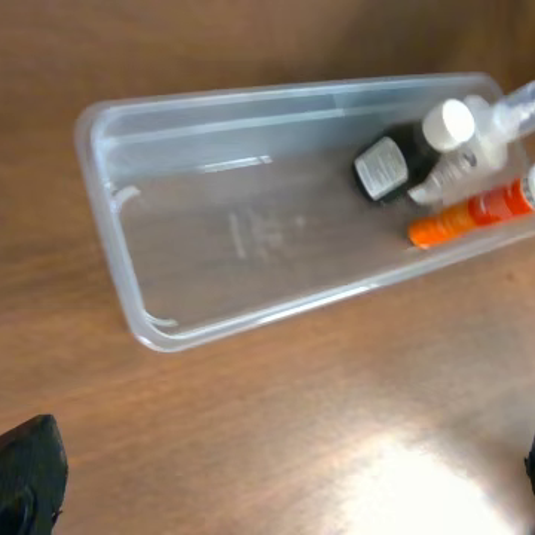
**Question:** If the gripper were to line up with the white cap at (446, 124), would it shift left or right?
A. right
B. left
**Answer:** A

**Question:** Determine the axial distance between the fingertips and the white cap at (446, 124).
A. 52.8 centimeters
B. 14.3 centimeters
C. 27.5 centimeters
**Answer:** C

